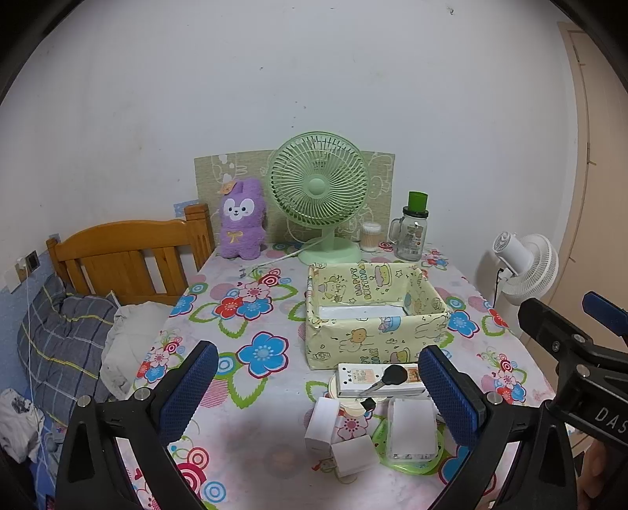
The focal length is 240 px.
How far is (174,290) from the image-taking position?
30.49 inches

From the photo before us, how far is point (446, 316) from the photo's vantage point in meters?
0.29

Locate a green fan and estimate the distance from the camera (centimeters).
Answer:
(318, 192), 46.3 centimeters

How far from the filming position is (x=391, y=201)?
703mm

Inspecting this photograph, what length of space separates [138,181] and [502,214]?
1.34 m

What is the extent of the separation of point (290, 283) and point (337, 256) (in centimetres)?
15.3

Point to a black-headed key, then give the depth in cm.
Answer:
(392, 376), 28.5 cm

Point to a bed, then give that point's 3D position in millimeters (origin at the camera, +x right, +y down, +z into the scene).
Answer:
(117, 267), at (-771, -27, 701)

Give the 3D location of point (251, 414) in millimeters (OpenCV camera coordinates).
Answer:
(-84, 182, 268)

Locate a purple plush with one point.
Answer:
(239,219)

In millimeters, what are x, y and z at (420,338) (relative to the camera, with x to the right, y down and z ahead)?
(145, 90, 305)

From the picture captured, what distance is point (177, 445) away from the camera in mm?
209

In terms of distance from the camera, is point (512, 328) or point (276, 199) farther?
point (512, 328)

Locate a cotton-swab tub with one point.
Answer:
(371, 235)

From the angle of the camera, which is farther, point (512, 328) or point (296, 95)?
point (512, 328)

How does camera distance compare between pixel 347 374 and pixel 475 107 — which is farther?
pixel 475 107

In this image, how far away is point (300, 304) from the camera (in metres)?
0.48

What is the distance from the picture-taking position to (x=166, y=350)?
0.35m

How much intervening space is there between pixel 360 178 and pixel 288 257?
11.68 inches

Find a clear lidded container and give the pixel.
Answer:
[412, 427]

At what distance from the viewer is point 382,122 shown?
1.895ft

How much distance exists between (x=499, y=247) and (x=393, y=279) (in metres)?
0.56

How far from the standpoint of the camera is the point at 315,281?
40.4 cm
